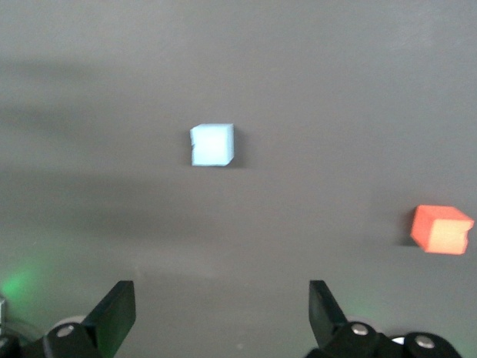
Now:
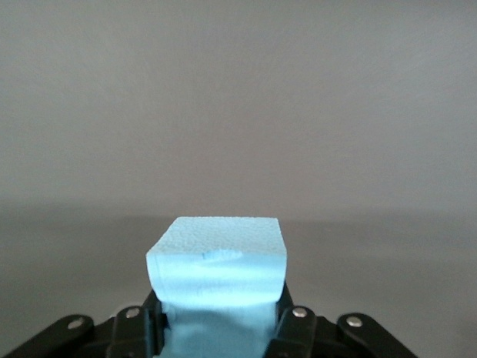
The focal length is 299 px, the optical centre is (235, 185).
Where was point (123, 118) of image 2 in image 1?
[165, 51]
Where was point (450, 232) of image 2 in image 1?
[364, 125]
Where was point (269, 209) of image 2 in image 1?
[250, 107]
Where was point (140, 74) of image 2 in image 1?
[175, 23]
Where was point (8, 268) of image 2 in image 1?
[103, 140]
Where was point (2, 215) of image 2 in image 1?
[99, 109]
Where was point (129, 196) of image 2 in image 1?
[169, 99]
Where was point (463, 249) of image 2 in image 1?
[372, 137]
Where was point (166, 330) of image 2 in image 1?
moved
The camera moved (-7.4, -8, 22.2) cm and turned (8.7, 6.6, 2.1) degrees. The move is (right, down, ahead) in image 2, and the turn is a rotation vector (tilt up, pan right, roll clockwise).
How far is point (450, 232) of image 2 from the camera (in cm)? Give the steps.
In image 1: (364, 125)
Lens distortion: small
Without the rotation = (364, 125) rotated by (-8.7, -6.6, -2.1) degrees = (322, 169)
Disparity in x = 322 - 450 = -128 px
Pixels from centre = 322 - 235 = 87 px
Depth = (focal length · move right - pixels from centre · move ahead) / disparity = (299 · (-7.4) - 87 · 22.2) / (-128) = (-2212.6 - 1931.4) / (-128) = -4144 / (-128) = 32.4 cm
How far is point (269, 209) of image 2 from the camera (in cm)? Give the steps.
In image 1: (250, 107)
Lens distortion: small
Without the rotation = (250, 107) rotated by (-8.7, -6.6, -2.1) degrees = (214, 154)
Disparity in x = 214 - 269 = -55 px
Pixels from centre = 214 - 235 = -21 px
Depth = (focal length · move right - pixels from centre · move ahead) / disparity = (299 · (-7.4) - (-21) · 22.2) / (-55) = (-2212.6 - (-466.2)) / (-55) = -1746.4 / (-55) = 31.8 cm
